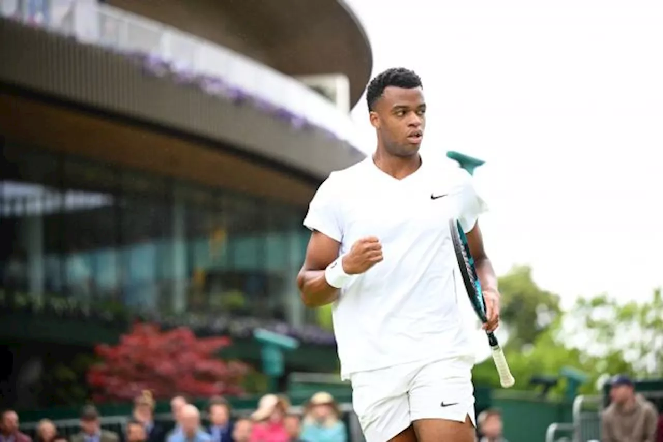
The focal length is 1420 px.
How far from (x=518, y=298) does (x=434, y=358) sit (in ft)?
193

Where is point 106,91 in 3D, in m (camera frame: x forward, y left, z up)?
(25.86, 4.09, 2.35)

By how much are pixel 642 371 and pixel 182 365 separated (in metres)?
9.02

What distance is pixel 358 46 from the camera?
41469mm

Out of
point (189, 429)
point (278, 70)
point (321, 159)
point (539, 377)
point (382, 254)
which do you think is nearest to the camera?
point (382, 254)

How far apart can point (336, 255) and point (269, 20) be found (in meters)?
32.3

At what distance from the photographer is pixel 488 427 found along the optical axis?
13.1 m

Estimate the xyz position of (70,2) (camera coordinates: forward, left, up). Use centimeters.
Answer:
(2473, 454, 380)

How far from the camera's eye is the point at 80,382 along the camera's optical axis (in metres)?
28.0

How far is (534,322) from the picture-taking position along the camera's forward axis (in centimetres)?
6456

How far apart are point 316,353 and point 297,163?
7.16 m

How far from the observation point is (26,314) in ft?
89.1

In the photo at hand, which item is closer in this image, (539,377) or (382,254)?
(382,254)

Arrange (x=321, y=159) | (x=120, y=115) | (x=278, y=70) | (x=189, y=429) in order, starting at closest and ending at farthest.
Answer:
1. (x=189, y=429)
2. (x=120, y=115)
3. (x=321, y=159)
4. (x=278, y=70)

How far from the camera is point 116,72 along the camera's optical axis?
26062mm

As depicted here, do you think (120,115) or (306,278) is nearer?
(306,278)

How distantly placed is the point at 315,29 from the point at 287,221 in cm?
548

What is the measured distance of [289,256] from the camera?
39.6 meters

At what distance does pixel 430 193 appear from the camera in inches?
221

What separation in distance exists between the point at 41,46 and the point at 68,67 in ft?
2.81

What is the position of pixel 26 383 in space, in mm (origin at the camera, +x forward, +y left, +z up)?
(27922, 5988, -3190)

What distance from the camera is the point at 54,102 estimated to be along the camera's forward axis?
82.3 feet

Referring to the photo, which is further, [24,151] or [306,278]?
[24,151]
